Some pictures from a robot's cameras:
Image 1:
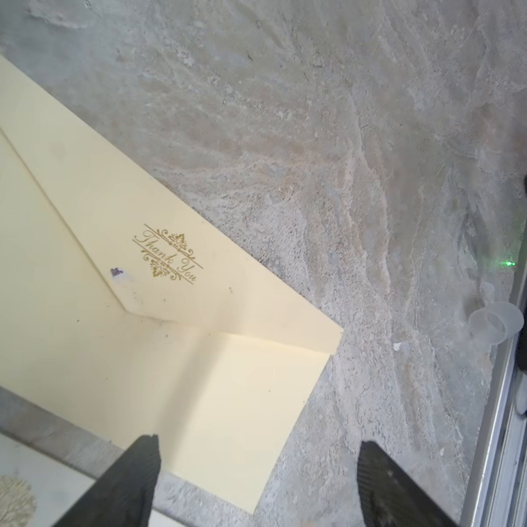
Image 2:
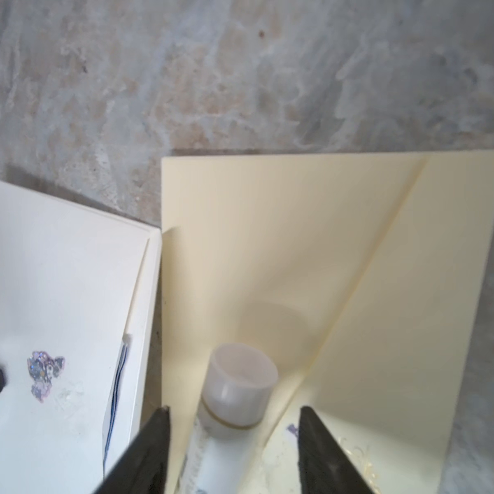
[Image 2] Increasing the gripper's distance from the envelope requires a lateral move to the left.
